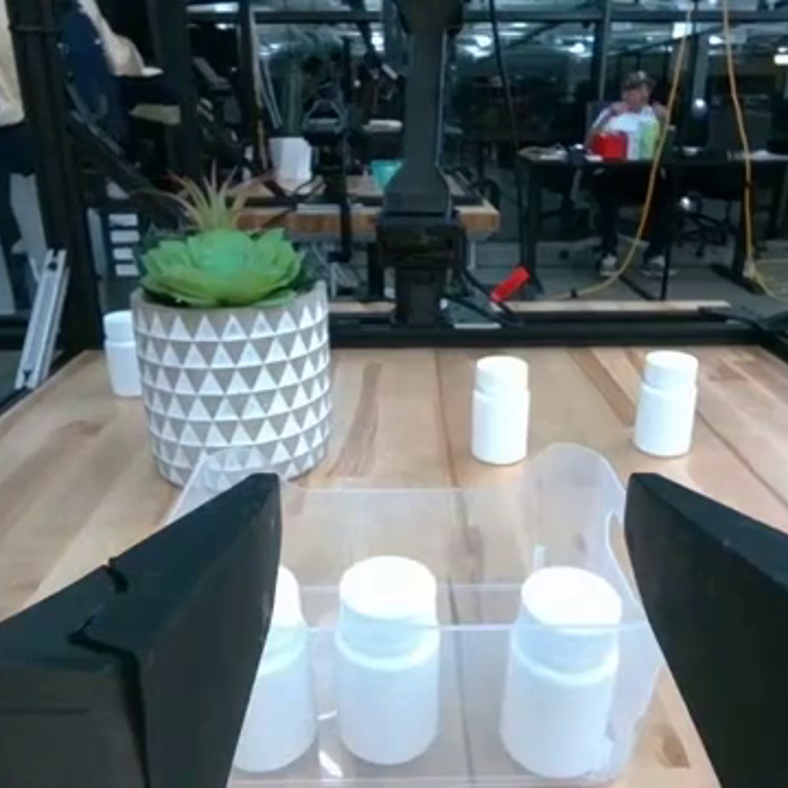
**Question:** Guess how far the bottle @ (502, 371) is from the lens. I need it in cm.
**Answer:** 50.0 cm

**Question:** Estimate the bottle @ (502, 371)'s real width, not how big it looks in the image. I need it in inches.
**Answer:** 1.5 in

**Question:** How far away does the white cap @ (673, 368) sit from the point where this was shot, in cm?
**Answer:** 50.3 cm

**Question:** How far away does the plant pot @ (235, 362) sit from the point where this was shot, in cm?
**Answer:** 43.9 cm

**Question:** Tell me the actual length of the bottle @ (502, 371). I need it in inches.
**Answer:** 3.0 in

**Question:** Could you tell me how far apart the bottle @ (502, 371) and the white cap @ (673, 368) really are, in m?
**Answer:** 0.121 m

